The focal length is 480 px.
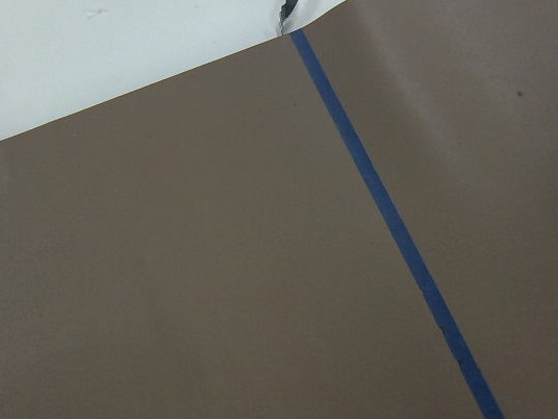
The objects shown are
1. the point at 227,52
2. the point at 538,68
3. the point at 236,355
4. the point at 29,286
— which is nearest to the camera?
the point at 236,355

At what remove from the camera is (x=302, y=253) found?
1.028 ft

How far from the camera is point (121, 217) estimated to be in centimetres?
33.5

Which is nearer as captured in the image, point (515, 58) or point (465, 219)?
point (465, 219)

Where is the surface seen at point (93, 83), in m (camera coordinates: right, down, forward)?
(-0.189, -0.127, 0.495)

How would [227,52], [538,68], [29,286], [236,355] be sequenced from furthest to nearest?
1. [227,52]
2. [538,68]
3. [29,286]
4. [236,355]

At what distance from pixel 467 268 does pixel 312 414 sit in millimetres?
129

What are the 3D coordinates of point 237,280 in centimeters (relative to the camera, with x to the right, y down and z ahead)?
(-2.7, 4.6, 31.2)

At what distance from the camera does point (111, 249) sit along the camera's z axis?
32.7 centimetres

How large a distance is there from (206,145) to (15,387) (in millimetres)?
199

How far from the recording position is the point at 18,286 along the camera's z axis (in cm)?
32.5

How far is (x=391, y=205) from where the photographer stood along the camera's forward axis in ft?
1.044

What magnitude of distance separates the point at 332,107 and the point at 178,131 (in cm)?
11.2

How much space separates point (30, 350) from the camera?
30.9cm

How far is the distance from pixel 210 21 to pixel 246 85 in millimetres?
190

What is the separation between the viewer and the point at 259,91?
0.358 meters

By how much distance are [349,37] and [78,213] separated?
235 millimetres

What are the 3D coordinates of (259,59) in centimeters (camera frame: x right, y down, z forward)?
(-1.4, -11.3, 36.7)

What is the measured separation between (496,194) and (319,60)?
15.7 centimetres

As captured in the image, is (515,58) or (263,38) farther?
(263,38)

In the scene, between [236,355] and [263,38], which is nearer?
[236,355]

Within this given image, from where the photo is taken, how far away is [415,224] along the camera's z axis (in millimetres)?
312

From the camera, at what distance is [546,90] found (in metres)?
0.338
